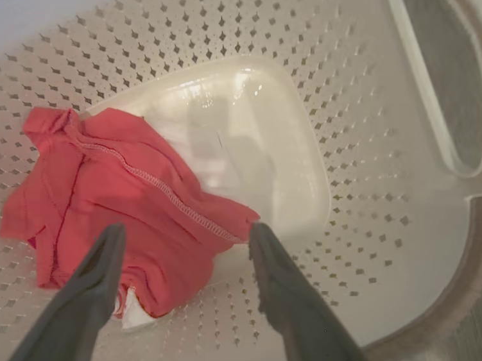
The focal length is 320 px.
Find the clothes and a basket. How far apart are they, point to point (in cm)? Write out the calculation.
Clothes: at (110, 198), depth ≈ 26.8 cm
Basket: at (430, 242), depth ≈ 15.6 cm
Gap across the image ≈ 19.2 cm
Depth gap = 26.8 − 15.6 = 11.2 cm
Straight-line distance = √(gap across the image² + depth gap²) = √(19.2² + 11.2²) = 22.2 cm
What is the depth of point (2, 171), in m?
0.256
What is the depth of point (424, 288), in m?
0.152
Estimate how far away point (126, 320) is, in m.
0.270
